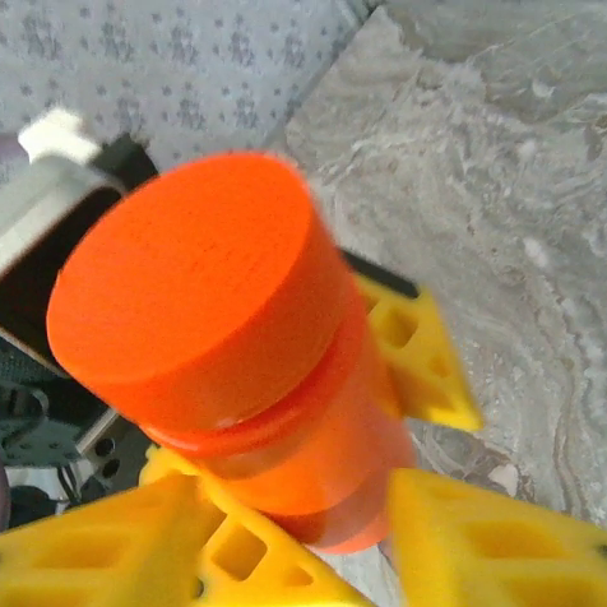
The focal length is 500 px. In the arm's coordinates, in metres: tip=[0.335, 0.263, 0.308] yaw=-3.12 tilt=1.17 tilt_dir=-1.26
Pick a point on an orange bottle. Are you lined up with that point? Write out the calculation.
Orange bottle: at (205, 309)
Spot straight below the gripper: (296, 495)
Gap right in the picture ≈ 0.016 m (measured in the arm's xy plane; from this camera angle, the point appears left of the landing spot)
Gap up in the picture ≈ 0.011 m
Picture right, in the arm's axes = (cos(yaw), sin(yaw)) = (cos(-3.12), sin(-3.12)) = (-1.000, -0.022)
Picture up, in the arm's axes = (-sin(yaw), cos(yaw)) = (0.022, -1.000)
Move = gap right · picture right + gap up · picture up = 0.016 · (-1.000, -0.022) + 0.011 · (0.022, -1.000) = (-0.016, -0.011) m
Goal = tip + move = (0.335, 0.263) + (-0.016, -0.011) = (0.319, 0.252) m
Length of the move = √((-0.016)² + (-0.011)²) = 0.019 m
Lined up (within 0.02 m)? 0.019 < 0.02, so yes
